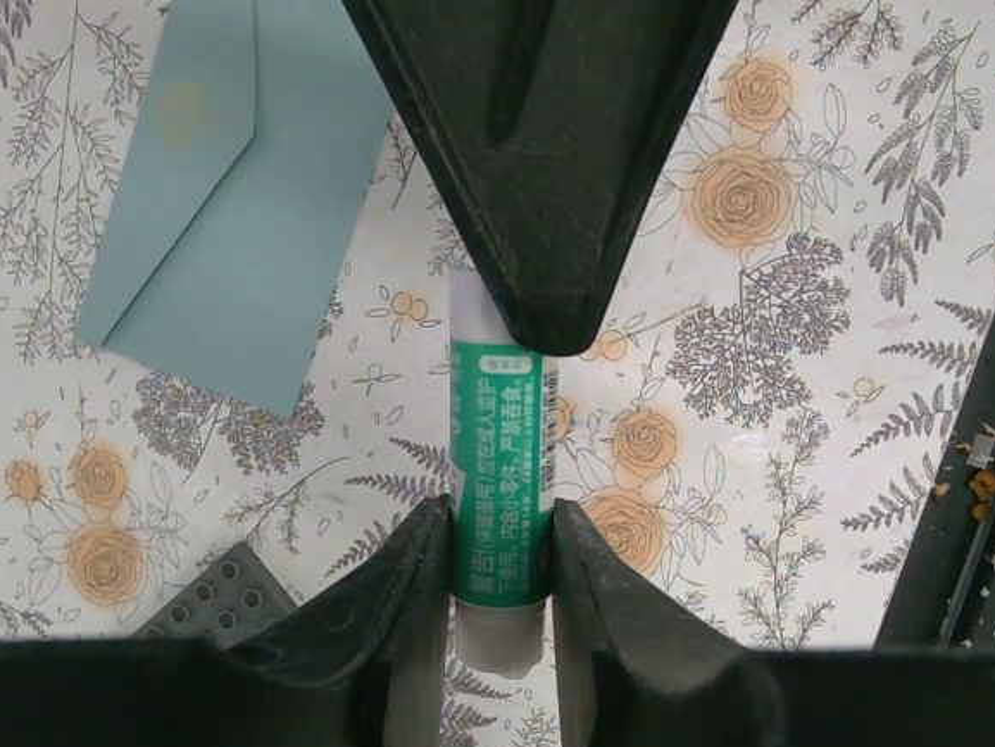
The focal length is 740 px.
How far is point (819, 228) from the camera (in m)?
0.296
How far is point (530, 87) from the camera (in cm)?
10.2
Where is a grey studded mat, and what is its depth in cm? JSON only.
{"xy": [216, 594], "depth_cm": 32.6}
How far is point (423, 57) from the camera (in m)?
0.099
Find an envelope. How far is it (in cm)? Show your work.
Location: (231, 188)
Edges: (128, 149), (356, 222)
Span in pixels = sqrt((356 - 128)**2 + (222 - 149)**2) = 239 px
Physical span ~ 11.0 cm
Depth = focal length * physical span / span in pixels = 740 * 11.0 / 239 = 34.1 cm
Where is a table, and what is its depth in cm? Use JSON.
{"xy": [811, 432], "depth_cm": 30.2}
